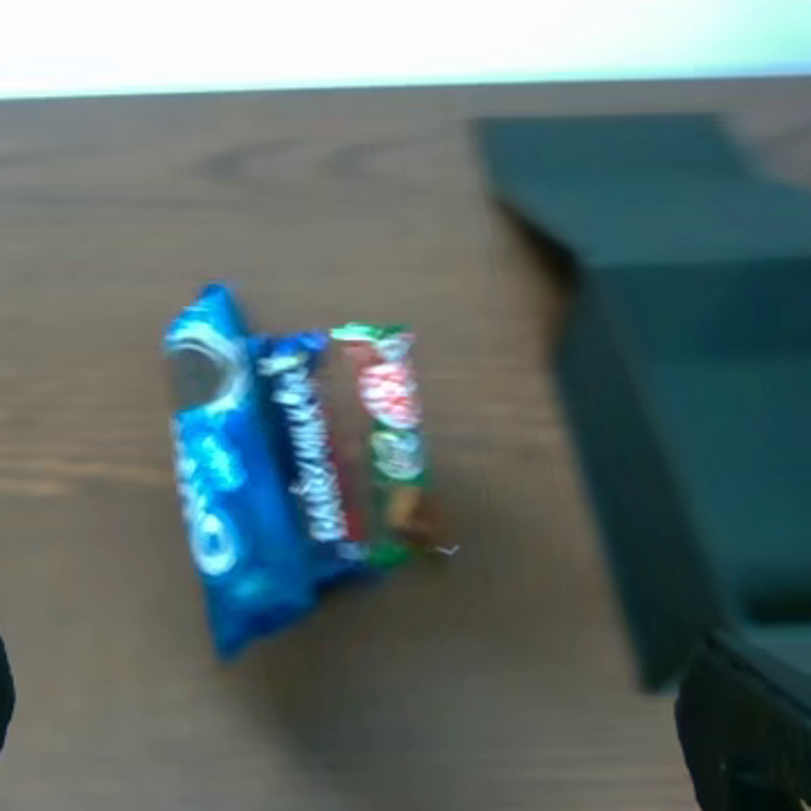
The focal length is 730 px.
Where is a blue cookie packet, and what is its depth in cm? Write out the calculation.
Pixel: (246, 532)
Endpoints: (178, 481), (274, 457)
Apparent size = √((274 − 178)² + (481 − 457)²) = 99 px
Real size ≈ 4.4 cm
Depth = focal length × real size / apparent size = 730 × 4.4 / 99 = 32.4 cm
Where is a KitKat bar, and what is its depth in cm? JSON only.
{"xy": [375, 345], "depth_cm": 39.1}
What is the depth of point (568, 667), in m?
0.312
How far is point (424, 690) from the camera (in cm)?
30.6
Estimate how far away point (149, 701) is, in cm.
30.0
